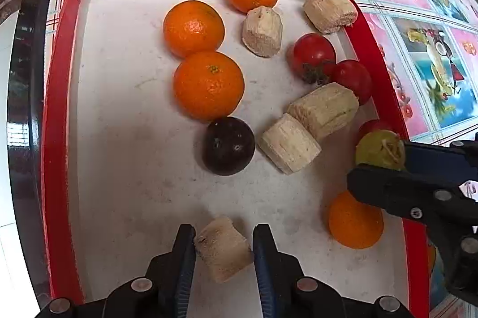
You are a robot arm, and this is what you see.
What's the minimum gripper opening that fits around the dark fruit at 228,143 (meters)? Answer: 0.025 meters
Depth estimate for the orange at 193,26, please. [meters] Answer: 0.131 meters
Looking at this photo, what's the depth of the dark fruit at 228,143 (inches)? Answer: 5.0 inches
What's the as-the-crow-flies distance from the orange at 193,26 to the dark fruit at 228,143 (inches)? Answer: 2.5 inches
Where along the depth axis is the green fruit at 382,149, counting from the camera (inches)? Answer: 4.3 inches
